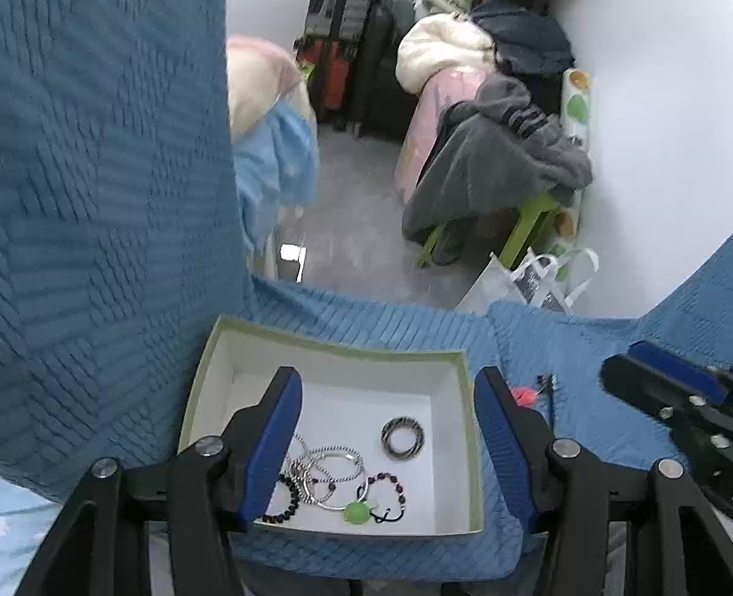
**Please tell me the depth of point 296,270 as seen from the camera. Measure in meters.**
That's 1.052 meters.

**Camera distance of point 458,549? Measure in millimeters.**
Point 458,549 sits about 320 millimeters away.

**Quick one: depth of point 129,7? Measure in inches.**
Approximately 5.1 inches.

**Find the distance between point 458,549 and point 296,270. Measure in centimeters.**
approx 85.8 centimeters

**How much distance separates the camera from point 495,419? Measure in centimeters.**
Close to 9.7 centimeters.

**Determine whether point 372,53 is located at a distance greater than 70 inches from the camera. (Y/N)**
N.

